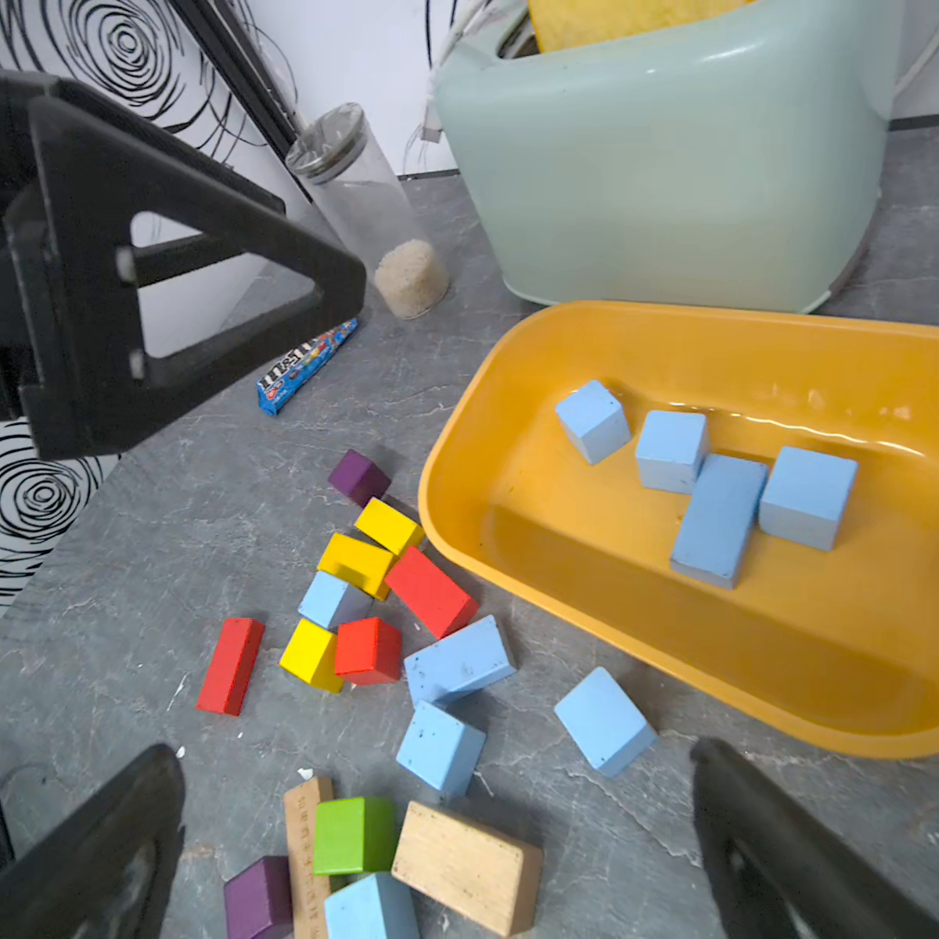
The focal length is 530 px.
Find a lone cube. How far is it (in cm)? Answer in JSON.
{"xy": [603, 719], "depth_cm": 23.1}
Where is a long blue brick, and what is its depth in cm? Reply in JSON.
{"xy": [461, 658], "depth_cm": 29.3}
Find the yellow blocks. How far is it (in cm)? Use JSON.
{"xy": [357, 562], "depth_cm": 36.3}
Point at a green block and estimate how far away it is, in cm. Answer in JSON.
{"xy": [355, 834], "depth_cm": 25.7}
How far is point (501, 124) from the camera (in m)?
0.29
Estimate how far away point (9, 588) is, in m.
0.65
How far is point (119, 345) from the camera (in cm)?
11.6
